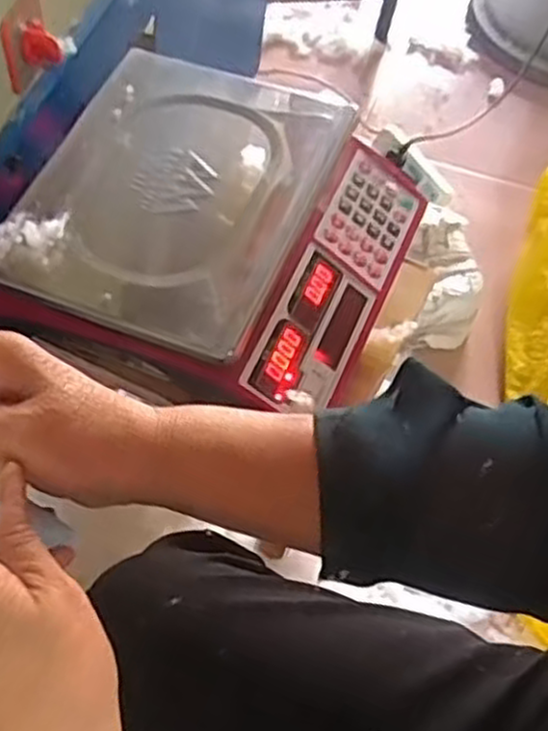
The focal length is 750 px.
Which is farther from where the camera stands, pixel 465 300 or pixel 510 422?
pixel 465 300

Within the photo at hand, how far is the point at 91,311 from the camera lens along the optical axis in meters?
0.590

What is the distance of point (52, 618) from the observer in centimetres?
25.3

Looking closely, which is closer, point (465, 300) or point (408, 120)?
point (465, 300)

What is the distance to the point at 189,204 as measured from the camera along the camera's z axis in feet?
2.152

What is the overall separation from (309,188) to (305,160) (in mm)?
25

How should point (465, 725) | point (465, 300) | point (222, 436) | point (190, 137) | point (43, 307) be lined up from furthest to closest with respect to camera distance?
point (465, 300)
point (190, 137)
point (43, 307)
point (465, 725)
point (222, 436)

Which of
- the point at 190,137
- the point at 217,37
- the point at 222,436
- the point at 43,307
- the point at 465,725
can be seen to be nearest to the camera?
the point at 222,436

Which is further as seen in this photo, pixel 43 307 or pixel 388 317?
pixel 388 317

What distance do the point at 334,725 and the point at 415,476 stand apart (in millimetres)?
176

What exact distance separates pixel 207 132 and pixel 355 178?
140 mm

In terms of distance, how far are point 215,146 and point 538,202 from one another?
812 millimetres

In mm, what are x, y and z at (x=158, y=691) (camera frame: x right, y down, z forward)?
(-69, 198, 428)

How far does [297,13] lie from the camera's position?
5.657 feet

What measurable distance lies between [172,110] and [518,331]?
2.495ft

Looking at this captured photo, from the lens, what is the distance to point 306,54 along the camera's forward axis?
5.446 ft

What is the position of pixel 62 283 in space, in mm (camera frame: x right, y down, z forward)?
(-167, -63, 597)

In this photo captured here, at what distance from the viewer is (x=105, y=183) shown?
0.662 m

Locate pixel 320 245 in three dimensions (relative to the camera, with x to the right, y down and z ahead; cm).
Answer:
(3.5, -9.7, 68.9)

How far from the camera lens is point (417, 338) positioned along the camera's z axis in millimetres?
1267

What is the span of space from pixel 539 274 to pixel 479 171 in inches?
11.32

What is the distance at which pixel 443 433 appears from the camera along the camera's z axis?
1.148 ft

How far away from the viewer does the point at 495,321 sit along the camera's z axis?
1.327 metres
